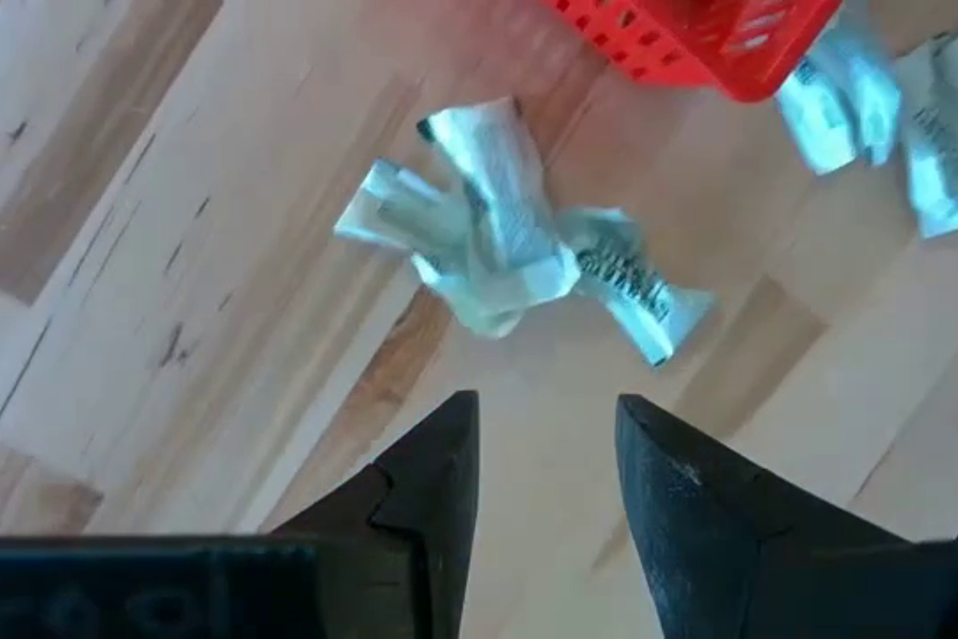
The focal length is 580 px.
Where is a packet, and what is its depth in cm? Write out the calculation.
Pixel: (659, 311)
Endpoints: (561, 218), (687, 335)
Size in pixels = sqrt((687 - 561)^2 + (335 - 218)^2) = 172 px
True size: about 5.5 cm
Distance = focal length * true size / size in pixels = 580 * 5.5 / 172 = 18.5 cm
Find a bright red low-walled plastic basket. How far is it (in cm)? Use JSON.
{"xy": [730, 45], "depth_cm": 13.3}
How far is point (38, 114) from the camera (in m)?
0.153
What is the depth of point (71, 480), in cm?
16.8
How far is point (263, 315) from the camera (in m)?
0.170
